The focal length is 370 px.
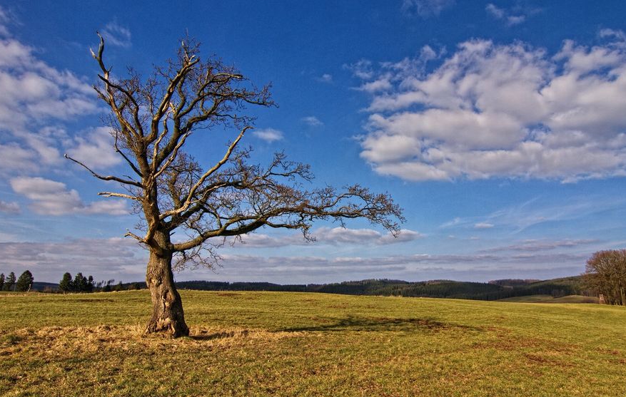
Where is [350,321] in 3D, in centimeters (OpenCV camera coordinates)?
(256, 834, 2470)

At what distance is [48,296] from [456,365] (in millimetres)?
40331

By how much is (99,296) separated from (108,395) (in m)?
36.6

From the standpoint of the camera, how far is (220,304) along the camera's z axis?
108 feet

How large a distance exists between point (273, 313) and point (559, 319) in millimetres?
27192

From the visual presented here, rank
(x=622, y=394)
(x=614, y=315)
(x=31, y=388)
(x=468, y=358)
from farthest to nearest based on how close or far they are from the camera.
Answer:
1. (x=614, y=315)
2. (x=468, y=358)
3. (x=622, y=394)
4. (x=31, y=388)

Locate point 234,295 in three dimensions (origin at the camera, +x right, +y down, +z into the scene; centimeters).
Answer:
(-912, 1136, 4335)

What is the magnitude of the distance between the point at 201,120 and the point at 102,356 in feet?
34.8

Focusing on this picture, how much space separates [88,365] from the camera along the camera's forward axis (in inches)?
409

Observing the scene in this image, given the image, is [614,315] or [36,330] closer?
[36,330]

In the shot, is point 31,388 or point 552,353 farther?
point 552,353

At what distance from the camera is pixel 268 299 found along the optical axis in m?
39.7

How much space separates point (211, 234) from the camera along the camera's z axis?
1665 centimetres

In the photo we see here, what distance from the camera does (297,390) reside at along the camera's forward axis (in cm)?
931

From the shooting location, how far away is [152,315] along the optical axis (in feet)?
52.3

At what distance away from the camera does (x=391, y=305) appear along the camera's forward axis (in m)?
39.8

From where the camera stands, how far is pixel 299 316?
1028 inches

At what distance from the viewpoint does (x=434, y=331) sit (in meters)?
21.9

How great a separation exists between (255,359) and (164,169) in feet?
28.3

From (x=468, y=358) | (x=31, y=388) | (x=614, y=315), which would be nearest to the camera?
(x=31, y=388)

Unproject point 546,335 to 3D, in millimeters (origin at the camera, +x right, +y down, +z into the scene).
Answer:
(14913, 8774, 22906)

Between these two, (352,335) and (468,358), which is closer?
(468,358)

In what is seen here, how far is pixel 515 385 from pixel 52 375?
508 inches
